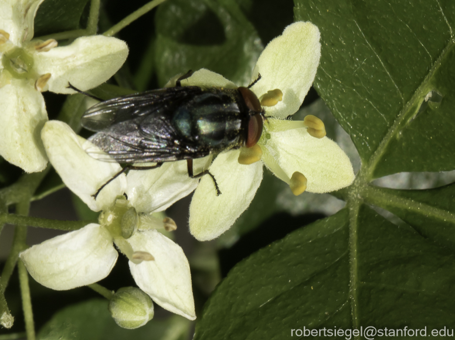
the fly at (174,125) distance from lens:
37 mm
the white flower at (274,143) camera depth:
40 mm
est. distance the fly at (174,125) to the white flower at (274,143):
6 mm
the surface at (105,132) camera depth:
35 mm
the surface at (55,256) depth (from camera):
34 mm
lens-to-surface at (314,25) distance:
38 mm
